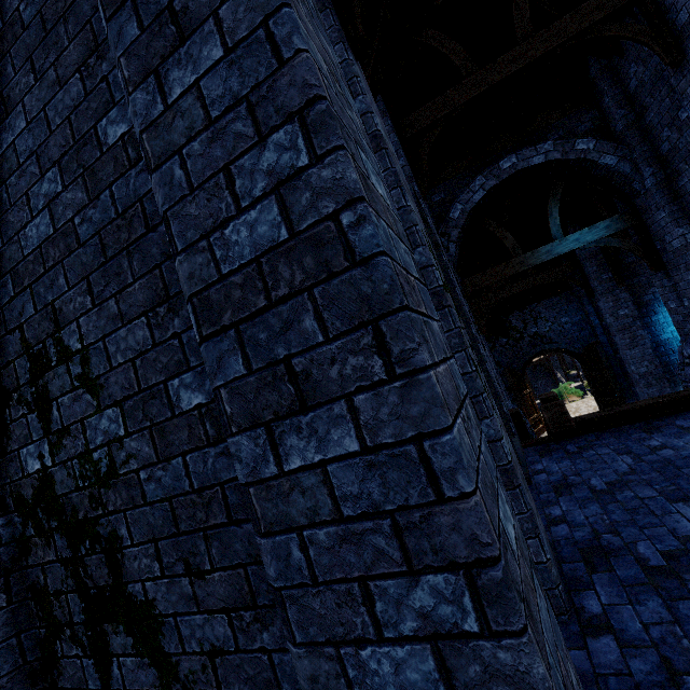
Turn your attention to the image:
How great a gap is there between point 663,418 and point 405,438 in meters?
6.71

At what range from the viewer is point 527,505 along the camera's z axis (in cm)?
263

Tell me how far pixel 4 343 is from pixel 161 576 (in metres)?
1.95

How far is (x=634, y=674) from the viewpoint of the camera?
2014mm

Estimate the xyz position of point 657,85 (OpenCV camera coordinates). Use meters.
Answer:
(6.08, -5.05, 6.72)

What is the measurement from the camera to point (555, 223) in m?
9.29

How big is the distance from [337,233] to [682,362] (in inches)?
444

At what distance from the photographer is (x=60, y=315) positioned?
215 cm

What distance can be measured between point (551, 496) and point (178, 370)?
4650 millimetres

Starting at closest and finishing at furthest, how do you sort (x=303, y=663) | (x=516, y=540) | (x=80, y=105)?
(x=303, y=663), (x=516, y=540), (x=80, y=105)

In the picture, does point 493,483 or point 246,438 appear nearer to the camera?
point 246,438

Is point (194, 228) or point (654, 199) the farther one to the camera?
point (654, 199)

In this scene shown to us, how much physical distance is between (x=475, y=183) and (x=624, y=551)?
342 inches

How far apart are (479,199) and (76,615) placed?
1031cm

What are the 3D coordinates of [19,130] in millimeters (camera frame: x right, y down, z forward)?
(-2155, -1419, 2287)

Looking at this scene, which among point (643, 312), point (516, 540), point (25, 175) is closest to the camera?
point (516, 540)

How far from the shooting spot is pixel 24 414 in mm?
2324

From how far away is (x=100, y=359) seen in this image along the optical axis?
2.01 metres

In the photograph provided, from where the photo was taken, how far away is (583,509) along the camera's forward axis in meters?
3.82

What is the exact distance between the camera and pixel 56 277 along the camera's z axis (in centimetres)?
216

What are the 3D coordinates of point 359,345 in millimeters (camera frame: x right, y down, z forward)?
(45, 2, 1078)

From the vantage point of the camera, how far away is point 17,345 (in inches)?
92.1

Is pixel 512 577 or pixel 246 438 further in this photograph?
pixel 246 438
